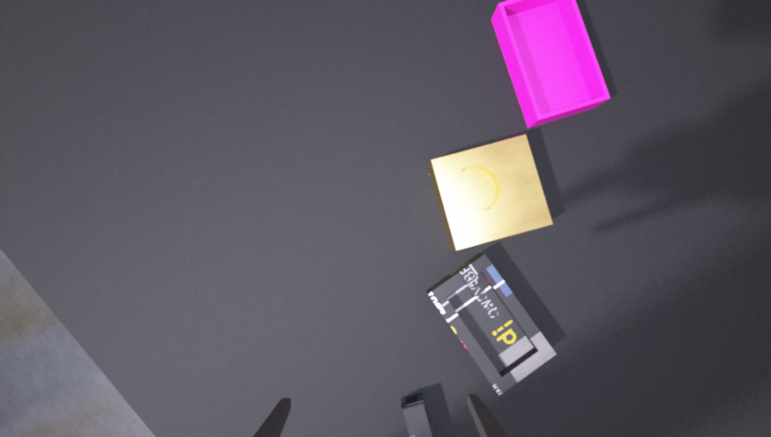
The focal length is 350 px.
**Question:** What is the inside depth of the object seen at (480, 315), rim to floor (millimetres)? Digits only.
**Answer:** 8

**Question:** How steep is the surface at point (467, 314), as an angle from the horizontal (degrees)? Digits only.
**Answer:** 0

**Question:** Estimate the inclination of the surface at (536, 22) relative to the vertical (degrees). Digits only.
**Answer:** 90

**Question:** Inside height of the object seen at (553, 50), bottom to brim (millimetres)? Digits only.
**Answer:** 15

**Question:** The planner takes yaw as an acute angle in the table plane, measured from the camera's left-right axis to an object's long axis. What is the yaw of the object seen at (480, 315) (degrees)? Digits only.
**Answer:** 55

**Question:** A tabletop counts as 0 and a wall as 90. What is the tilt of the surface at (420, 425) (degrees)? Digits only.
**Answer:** 0

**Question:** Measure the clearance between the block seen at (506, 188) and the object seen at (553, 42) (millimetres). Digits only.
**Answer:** 14

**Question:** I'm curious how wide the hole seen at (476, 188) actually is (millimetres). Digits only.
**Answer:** 33

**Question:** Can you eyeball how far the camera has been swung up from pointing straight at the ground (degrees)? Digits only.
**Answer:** 4

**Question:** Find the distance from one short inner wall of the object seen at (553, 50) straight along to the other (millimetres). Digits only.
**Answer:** 84

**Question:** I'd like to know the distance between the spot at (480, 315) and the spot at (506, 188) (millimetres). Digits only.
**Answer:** 91

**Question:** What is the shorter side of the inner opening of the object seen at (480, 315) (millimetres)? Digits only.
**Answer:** 31

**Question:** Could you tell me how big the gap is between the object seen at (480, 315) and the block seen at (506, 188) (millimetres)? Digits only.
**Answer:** 7

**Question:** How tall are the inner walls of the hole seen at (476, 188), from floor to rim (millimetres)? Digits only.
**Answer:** 9

